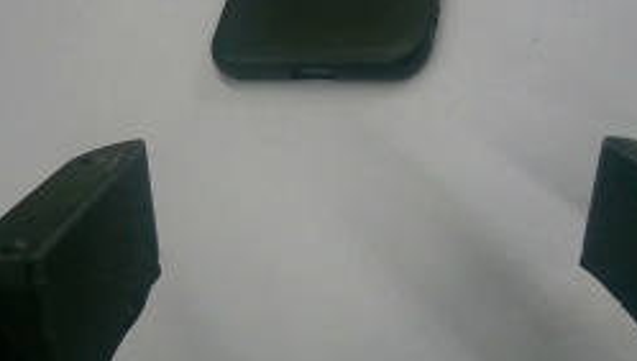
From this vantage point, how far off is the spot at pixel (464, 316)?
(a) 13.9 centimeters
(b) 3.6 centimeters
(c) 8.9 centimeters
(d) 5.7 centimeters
(a)

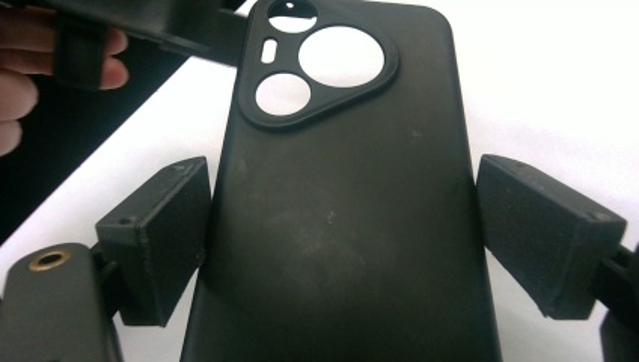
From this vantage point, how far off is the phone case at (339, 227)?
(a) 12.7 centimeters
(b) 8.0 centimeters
(b)

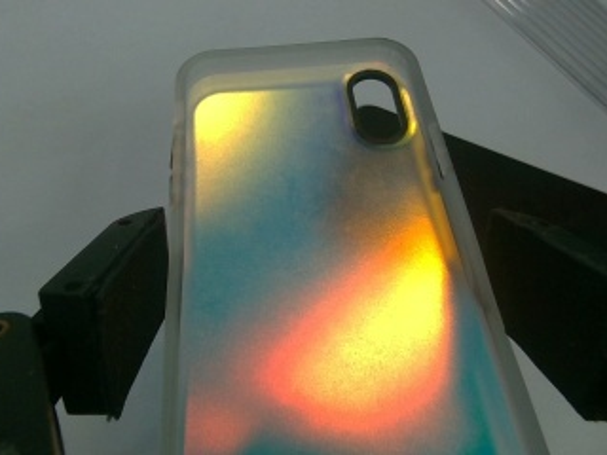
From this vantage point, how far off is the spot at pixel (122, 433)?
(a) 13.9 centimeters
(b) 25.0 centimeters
(a)

